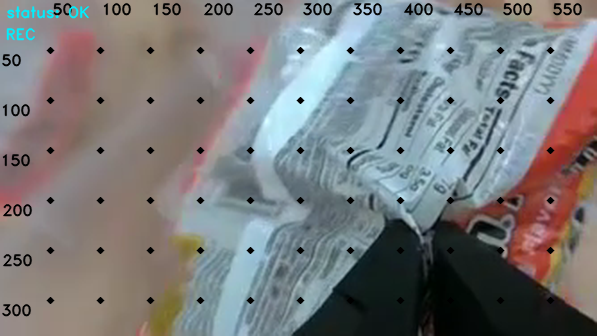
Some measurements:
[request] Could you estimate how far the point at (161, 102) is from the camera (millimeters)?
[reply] 428 millimeters
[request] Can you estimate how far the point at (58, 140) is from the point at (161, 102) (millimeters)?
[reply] 97 millimeters
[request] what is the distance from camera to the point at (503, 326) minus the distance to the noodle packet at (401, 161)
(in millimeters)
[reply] -52 millimeters
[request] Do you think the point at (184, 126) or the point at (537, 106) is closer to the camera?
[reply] the point at (537, 106)
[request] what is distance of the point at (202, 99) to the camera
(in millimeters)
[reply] 426 millimeters
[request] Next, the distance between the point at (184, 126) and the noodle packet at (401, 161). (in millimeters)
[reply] 317 millimeters
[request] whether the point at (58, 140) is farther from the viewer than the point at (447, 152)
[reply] yes
